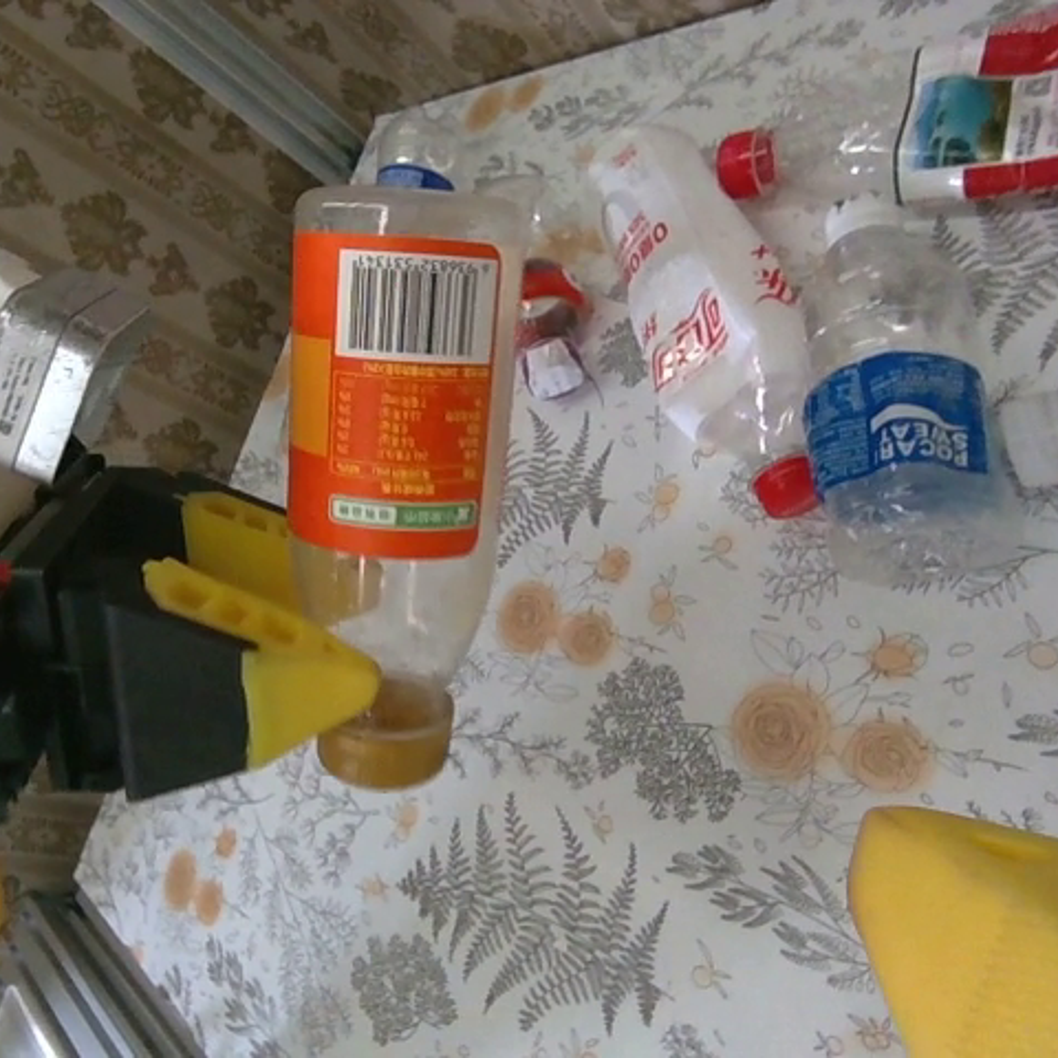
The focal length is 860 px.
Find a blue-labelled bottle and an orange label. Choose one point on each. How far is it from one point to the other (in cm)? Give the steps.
Blue-labelled bottle: pixel (904, 450), depth ≈ 29.7 cm
Orange label: pixel (391, 309), depth ≈ 19.2 cm
Offset across the image ≈ 17.7 cm
Depth offset = 29.7 - 19.2 = 10.5 cm
Straight-line distance = √(offset across the image² + depth offset²) = √(17.7² + 10.5²) = 20.6 cm
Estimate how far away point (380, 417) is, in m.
0.200
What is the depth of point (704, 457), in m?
0.425
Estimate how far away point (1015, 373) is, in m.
0.338
